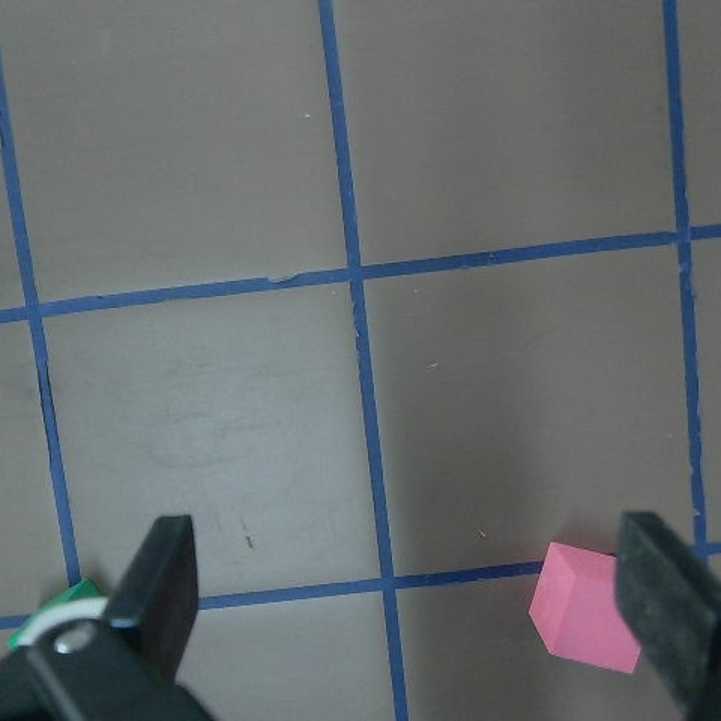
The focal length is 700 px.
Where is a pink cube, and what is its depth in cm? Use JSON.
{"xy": [586, 606], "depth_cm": 47.1}
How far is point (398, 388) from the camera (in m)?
0.52
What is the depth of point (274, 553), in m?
0.53
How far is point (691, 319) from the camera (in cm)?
51.2
